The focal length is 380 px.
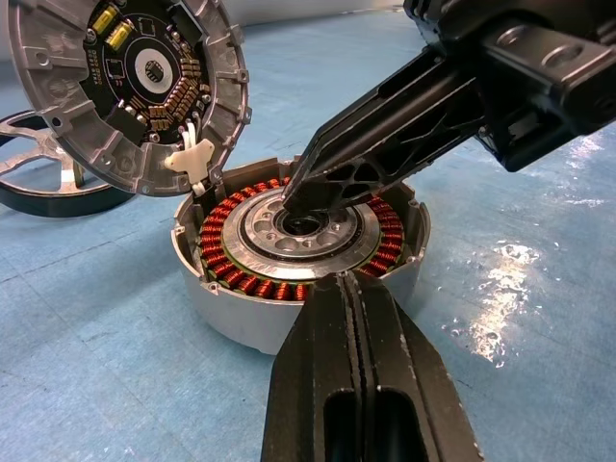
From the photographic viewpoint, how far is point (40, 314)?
0.149 m

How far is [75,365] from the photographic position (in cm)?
13.1

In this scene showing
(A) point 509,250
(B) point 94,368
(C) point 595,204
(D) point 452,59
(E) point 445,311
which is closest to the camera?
(D) point 452,59

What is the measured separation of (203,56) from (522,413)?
180 mm

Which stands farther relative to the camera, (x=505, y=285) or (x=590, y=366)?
(x=505, y=285)

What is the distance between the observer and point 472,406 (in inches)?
4.70

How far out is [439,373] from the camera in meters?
0.064

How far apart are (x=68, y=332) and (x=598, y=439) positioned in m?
0.182

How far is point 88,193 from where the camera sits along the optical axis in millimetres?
196

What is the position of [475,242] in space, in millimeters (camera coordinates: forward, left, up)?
(187, -83, -3)

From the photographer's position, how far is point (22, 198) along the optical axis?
0.191 m

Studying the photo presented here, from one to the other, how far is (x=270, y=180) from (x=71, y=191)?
108 millimetres

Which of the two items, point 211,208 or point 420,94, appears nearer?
point 420,94

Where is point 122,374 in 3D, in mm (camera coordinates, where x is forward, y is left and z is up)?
(128, 64, -48)

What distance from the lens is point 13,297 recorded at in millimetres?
156

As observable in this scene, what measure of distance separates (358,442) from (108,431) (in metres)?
0.089

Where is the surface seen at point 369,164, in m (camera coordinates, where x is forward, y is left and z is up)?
(0.118, -0.019, 0.023)

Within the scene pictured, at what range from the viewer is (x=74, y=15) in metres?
0.115

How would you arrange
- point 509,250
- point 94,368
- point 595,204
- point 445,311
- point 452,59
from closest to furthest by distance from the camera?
point 452,59 → point 94,368 → point 445,311 → point 509,250 → point 595,204

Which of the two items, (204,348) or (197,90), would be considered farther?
(197,90)

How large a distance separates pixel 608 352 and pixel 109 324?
7.39 inches

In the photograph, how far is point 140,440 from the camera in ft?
0.365

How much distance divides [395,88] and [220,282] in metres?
0.083
